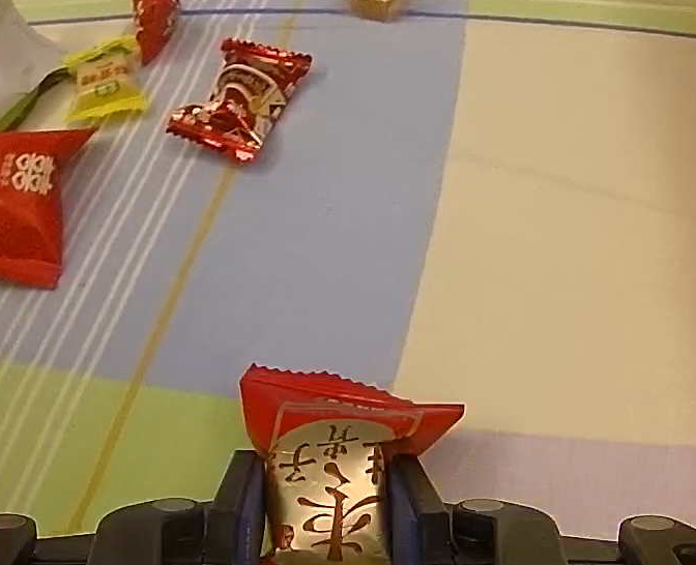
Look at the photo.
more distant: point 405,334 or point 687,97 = point 687,97
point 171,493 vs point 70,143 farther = point 70,143
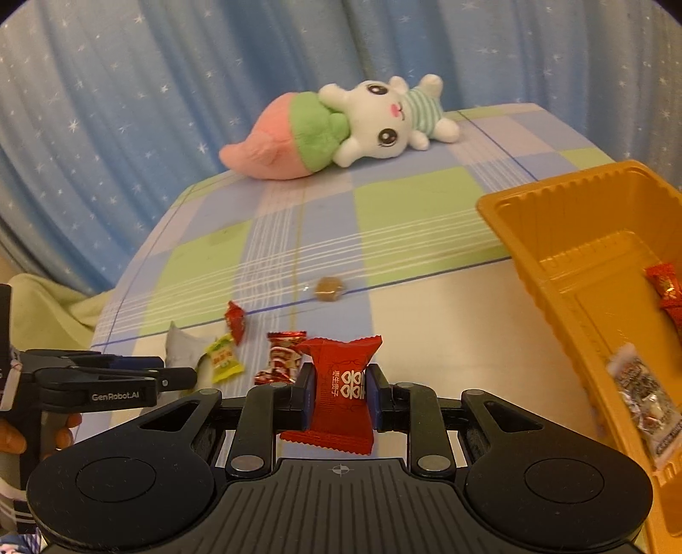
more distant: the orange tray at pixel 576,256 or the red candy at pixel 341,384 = the orange tray
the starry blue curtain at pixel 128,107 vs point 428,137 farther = the starry blue curtain at pixel 128,107
